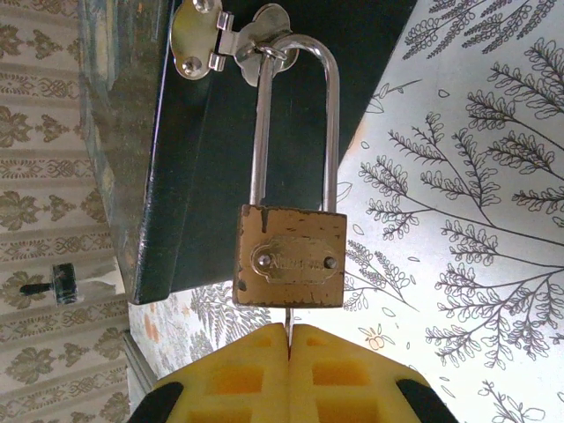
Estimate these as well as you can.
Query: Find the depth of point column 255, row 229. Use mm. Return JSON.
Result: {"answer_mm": 87}
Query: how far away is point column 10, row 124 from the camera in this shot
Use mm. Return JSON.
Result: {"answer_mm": 575}
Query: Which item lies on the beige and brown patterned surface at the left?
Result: A small tool with a black handle lies on it.
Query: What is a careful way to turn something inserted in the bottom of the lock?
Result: Hold the lock's body steady and turn the inserted piece gently, without bending it.
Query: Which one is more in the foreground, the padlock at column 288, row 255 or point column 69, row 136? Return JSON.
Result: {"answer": "padlock at column 288, row 255"}
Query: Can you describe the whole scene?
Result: A worn, brownish padlock with a long silvery shackle hangs from a metal hasp on a dark green object, with yellow gripper fingers reaching toward its underside. Around it is a white surface printed with dark leafy sprigs. Off to the left is a beige and brown patterned surface with a black-handled tool lying on it.
